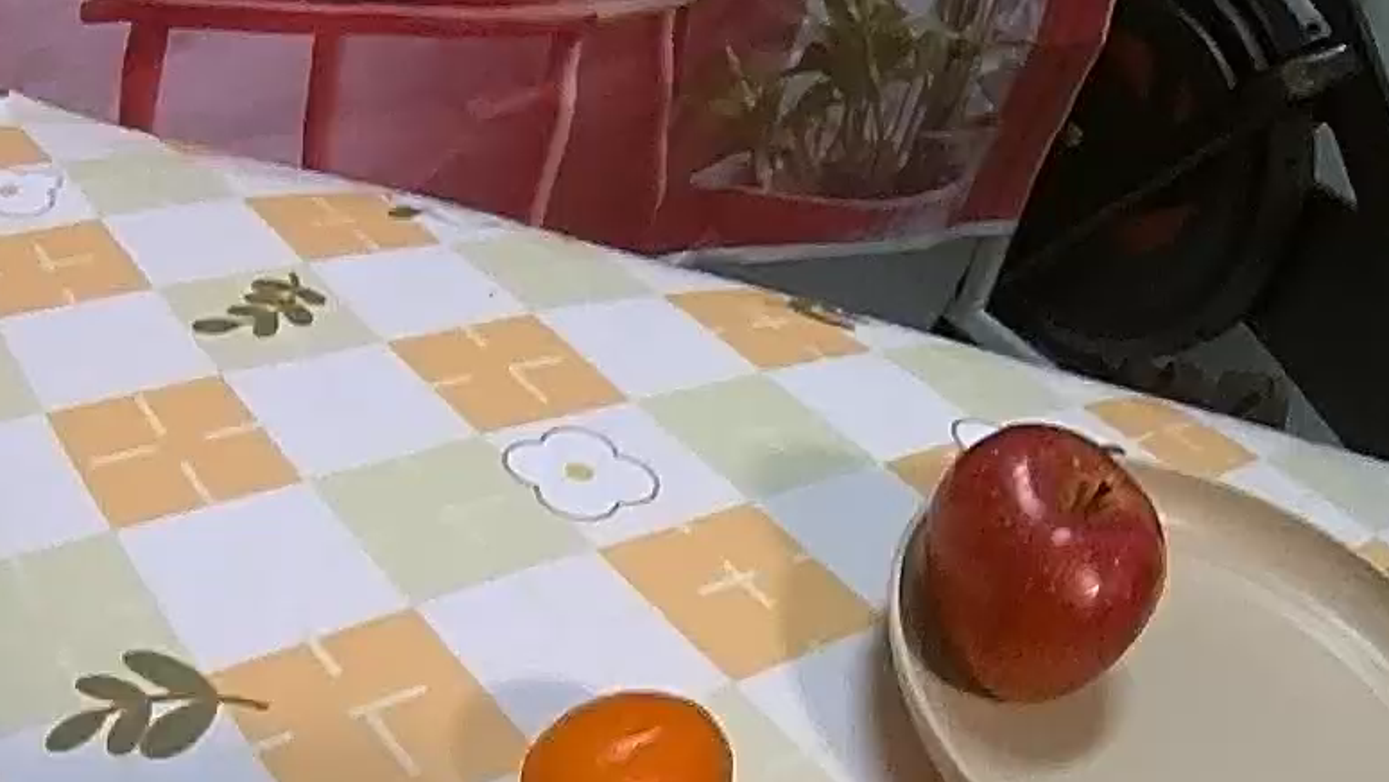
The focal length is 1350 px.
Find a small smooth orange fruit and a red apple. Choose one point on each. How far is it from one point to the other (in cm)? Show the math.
Small smooth orange fruit: pixel (635, 764), depth ≈ 26.0 cm
Red apple: pixel (1042, 562), depth ≈ 30.6 cm
Gap across the image ≈ 9.8 cm
Depth gap = 30.6 - 26.0 = 4.6 cm
Distance = sqrt(gap across the image^2 + depth gap^2) = sqrt(9.8^2 + 4.6^2) = 10.8 cm
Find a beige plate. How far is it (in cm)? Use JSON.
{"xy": [1291, 764], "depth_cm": 34.5}
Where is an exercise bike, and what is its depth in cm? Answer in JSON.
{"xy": [1181, 214], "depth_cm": 133.8}
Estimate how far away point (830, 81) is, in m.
1.100
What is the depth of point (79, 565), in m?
0.297
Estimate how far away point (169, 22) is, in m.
0.718
